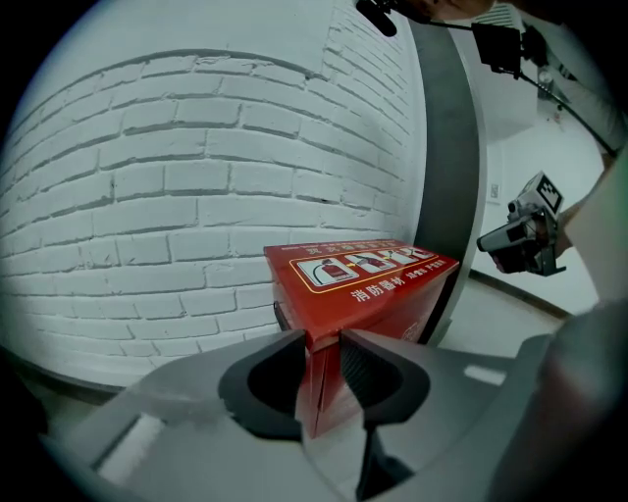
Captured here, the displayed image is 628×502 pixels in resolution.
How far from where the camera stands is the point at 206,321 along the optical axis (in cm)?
27.3

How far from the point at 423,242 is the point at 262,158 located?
0.572m

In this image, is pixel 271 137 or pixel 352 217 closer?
pixel 271 137

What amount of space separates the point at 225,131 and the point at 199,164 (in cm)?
7.3

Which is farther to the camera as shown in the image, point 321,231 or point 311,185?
point 321,231

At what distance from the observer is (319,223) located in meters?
0.340

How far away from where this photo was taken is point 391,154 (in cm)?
38.3

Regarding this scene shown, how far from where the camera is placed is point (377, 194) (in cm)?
40.1

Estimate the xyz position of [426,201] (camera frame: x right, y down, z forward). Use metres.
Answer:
(0.400, -0.188, 0.452)

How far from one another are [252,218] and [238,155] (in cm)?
11.9

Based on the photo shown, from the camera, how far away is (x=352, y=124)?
0.298 meters

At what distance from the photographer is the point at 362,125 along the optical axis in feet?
1.019

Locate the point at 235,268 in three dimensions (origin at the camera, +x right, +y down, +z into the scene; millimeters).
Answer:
(-165, 31, 278)

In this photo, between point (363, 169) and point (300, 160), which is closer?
point (300, 160)

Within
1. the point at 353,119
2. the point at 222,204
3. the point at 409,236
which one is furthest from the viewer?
the point at 409,236

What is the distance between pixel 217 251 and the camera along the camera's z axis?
0.828ft

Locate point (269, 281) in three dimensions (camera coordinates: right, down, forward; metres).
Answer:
(-0.106, 0.066, 0.322)

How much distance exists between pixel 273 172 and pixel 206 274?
0.239 meters

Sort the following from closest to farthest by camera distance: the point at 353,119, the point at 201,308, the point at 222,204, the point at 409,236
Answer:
1. the point at 222,204
2. the point at 201,308
3. the point at 353,119
4. the point at 409,236

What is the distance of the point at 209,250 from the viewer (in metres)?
0.244

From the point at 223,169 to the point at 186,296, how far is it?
0.851ft

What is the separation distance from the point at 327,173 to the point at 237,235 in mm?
234

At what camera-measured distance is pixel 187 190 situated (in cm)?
19.7
